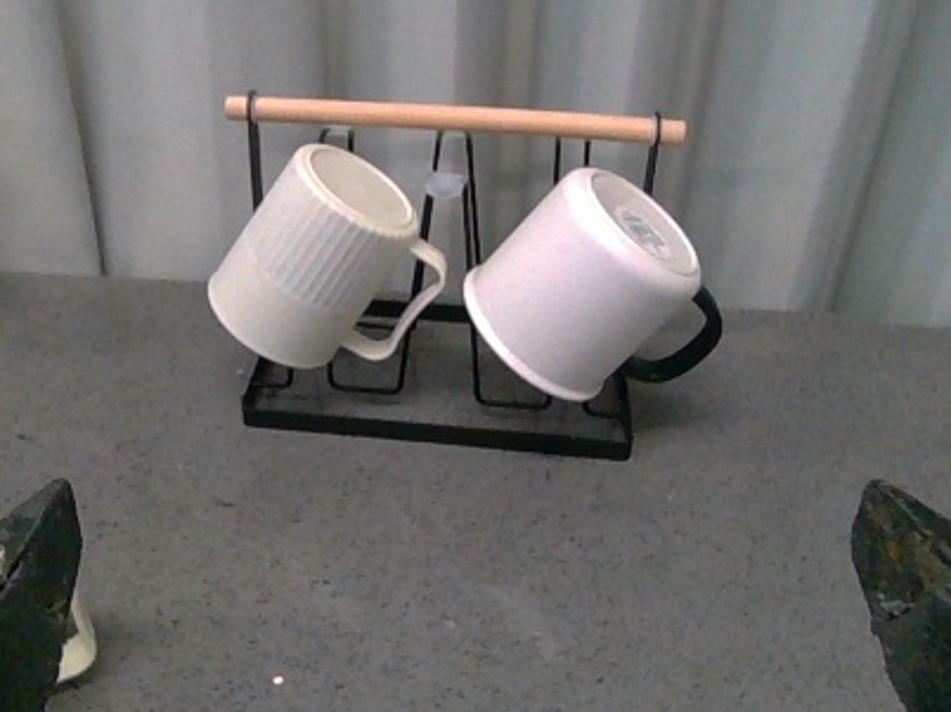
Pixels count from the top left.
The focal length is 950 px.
Input: Going 20 cm along the direction the fingers point: short of the cup seen at column 330, row 232 still? Answer yes or no.
Output: Yes.
Input: how much left or right till im lined up with the cup seen at column 330, row 232
No need to be exact.
Output: Left by 3 cm.
